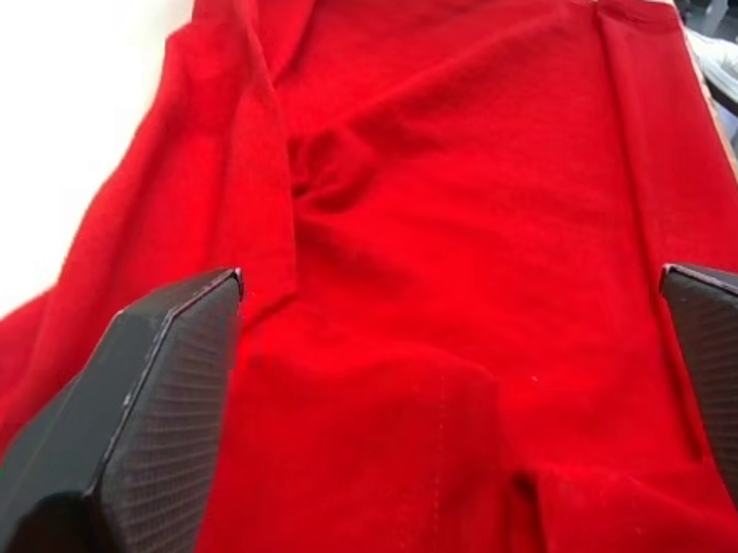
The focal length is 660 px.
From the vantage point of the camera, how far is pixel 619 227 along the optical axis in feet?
0.713

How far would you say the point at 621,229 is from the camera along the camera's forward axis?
8.53 inches

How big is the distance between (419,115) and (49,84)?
13.7 cm

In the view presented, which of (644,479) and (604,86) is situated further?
(604,86)

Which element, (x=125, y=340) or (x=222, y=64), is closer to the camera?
(x=125, y=340)

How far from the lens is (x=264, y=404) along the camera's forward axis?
0.149m

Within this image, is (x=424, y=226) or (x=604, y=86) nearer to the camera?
(x=424, y=226)

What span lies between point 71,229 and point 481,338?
118 millimetres

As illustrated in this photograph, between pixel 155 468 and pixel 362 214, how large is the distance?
14.3 cm

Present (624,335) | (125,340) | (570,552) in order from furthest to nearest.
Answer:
1. (624,335)
2. (570,552)
3. (125,340)

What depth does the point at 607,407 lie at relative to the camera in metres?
0.162

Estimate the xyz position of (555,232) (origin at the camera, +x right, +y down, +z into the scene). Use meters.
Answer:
(0.060, -0.014, 0.210)

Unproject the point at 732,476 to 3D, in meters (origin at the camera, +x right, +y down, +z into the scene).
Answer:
(0.046, 0.025, 0.084)

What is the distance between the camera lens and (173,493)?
0.072 meters

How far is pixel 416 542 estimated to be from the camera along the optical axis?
0.132 metres

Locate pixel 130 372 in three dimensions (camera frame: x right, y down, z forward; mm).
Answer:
(-24, 10, 67)

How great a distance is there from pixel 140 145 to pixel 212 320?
0.140 metres

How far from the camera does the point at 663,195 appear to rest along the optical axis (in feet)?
0.763

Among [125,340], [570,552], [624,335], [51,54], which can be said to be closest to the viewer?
[125,340]

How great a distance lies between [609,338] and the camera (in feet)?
0.589

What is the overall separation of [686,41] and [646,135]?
0.343 ft

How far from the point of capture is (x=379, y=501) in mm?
137
